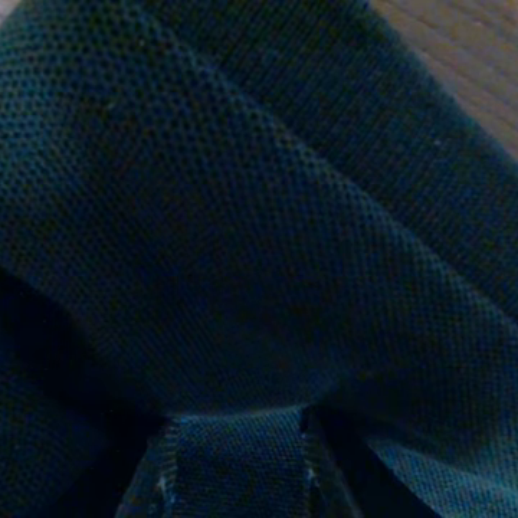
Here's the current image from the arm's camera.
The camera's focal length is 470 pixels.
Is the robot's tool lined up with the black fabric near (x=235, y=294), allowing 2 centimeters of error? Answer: No
